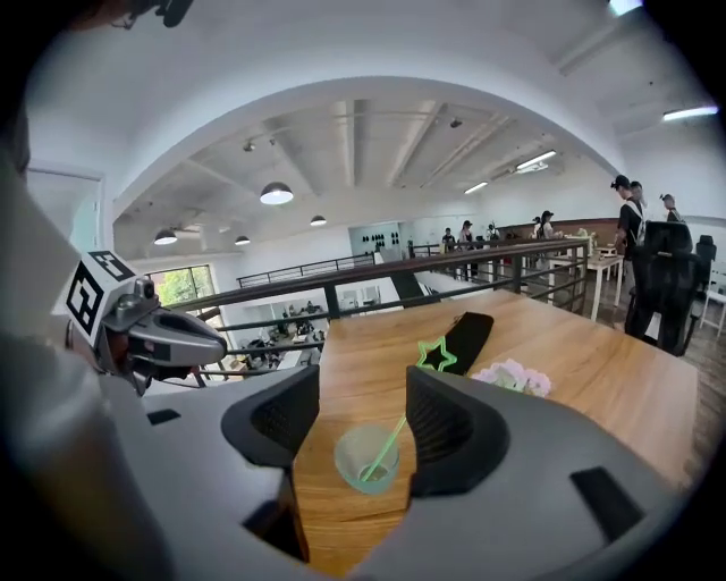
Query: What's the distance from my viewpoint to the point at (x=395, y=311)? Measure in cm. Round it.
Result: roughly 84 centimetres
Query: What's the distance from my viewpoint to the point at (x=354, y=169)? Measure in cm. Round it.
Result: roughly 447 centimetres
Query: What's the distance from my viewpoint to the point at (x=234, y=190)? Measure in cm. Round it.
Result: roughly 361 centimetres
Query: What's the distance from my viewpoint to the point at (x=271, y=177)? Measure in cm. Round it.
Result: roughly 373 centimetres
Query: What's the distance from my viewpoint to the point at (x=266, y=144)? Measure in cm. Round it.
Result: roughly 251 centimetres
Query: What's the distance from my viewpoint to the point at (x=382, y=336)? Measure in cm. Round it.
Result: roughly 62 centimetres
